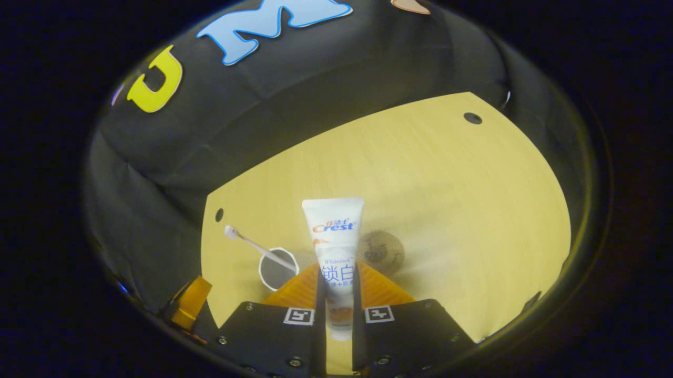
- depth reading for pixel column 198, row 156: 65 cm
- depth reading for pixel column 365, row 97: 47 cm
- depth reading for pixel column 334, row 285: 13 cm
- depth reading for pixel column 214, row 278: 67 cm
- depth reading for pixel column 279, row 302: 9 cm
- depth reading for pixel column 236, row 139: 62 cm
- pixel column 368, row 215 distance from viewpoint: 41 cm
